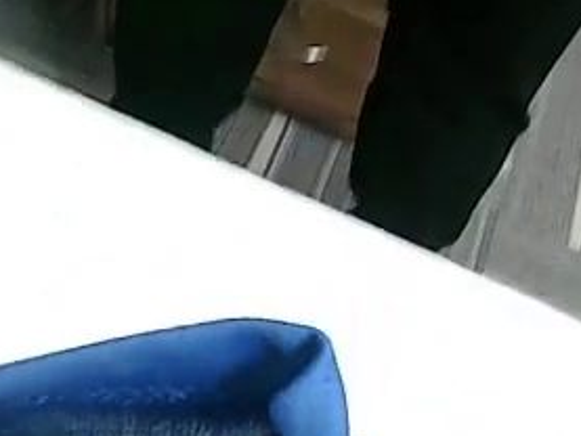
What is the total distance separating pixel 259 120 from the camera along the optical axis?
1.286 m

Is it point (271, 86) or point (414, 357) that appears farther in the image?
point (271, 86)

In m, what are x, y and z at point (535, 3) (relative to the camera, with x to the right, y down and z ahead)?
(0.176, -0.153, 0.686)

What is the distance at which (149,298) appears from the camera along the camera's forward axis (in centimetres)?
32.5

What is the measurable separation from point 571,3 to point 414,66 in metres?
0.139

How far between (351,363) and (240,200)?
2.95 inches

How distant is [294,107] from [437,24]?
0.562 metres

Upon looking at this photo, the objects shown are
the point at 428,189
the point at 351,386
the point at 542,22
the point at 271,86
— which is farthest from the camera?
the point at 271,86

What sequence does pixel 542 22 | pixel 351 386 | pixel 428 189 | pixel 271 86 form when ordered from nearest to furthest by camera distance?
pixel 351 386 → pixel 542 22 → pixel 428 189 → pixel 271 86

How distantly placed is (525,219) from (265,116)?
1.245ft

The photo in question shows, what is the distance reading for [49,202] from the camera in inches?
13.25

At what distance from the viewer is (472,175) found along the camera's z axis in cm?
85.2

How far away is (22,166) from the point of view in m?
0.342

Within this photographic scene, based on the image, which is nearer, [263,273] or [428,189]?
[263,273]

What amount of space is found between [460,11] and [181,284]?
1.490 ft

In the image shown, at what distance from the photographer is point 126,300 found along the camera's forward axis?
32.2 centimetres

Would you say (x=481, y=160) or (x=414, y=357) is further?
(x=481, y=160)

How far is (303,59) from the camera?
122.0cm

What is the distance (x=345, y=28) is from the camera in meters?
1.168

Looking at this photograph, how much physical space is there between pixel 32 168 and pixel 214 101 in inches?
21.88

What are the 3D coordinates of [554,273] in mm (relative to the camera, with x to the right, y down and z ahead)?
(353, 73, 1241)

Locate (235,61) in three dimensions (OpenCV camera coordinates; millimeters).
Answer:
(-46, -135, 854)

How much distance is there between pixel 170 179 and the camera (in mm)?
354
